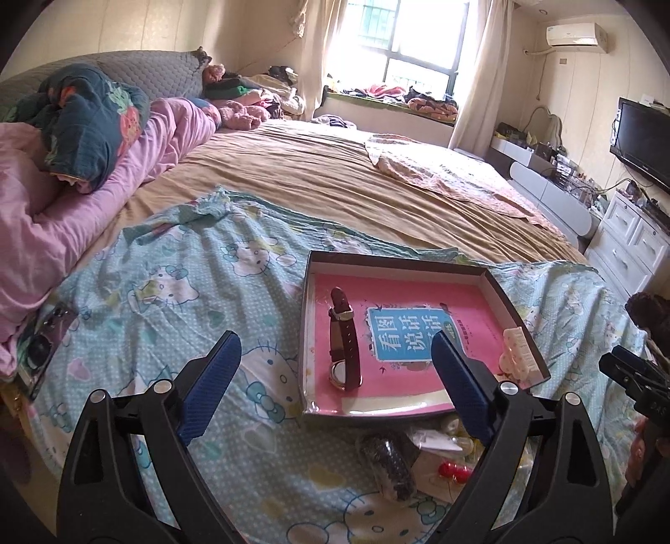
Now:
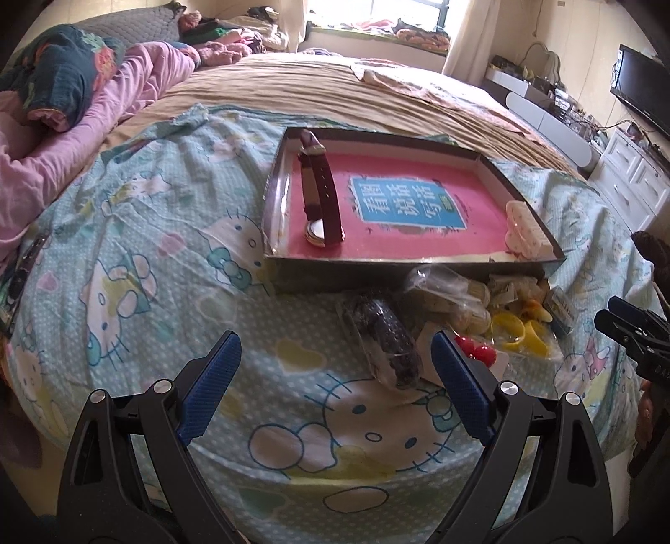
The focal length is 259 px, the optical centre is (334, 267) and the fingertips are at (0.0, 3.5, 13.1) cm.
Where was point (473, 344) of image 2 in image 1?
[456, 468]
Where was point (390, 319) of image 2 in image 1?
[395, 457]
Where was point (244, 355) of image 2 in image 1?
[285, 477]
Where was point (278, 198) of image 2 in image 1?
[306, 335]
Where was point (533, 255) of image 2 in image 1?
[521, 378]
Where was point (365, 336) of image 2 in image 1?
[376, 464]
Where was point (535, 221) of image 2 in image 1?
[527, 346]
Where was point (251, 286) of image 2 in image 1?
[285, 420]
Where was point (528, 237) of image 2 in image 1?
[519, 363]
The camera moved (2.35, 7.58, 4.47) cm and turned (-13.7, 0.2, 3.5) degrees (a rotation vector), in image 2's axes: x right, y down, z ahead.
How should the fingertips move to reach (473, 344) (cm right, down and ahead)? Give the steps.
In image 1: (456, 468)
Lens distortion: too large to triangulate
Estimated depth ≈ 14.4 cm
Right of the camera ≈ 9.0 cm
Down from the camera ≈ 5.0 cm
From the fingertips = (right, down, depth) - fingertips = (9.0, 5.0, 14.4) - (0.0, 3.5, 13.1) = (9.0, 1.5, 1.3) cm
If I closed now, would that point be between the fingertips? no
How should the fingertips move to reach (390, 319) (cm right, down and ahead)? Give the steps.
In image 1: (395, 457)
Lens distortion: too large to triangulate
Estimated depth ≈ 14.6 cm
Right of the camera ≈ 3.2 cm
Down from the camera ≈ 3.1 cm
From the fingertips = (right, down, depth) - fingertips = (3.2, 3.1, 14.6) - (0.0, 3.5, 13.1) = (3.2, -0.4, 1.5) cm
If I closed now, would that point be between the fingertips? no
